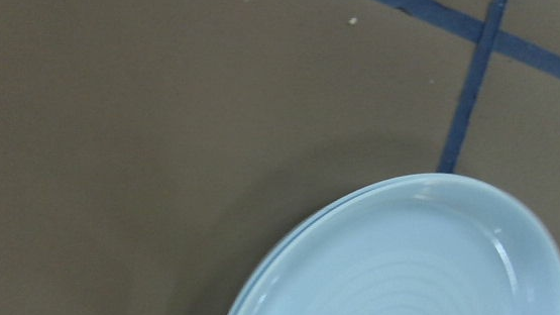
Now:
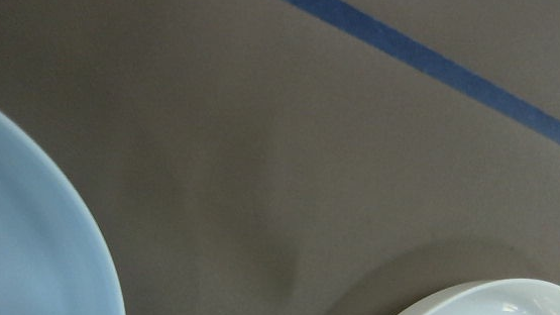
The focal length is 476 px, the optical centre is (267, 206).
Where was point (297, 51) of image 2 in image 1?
out of view
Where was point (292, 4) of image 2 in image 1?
out of view
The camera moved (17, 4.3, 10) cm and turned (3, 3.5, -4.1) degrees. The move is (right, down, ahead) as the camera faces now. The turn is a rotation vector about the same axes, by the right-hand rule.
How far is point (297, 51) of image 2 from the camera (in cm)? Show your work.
Same point in image 1: out of view, so can't triangulate
Depth ≈ 16.9 cm
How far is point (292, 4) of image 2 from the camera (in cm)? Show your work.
Same point in image 1: out of view, so can't triangulate
Depth ≈ 16.6 cm
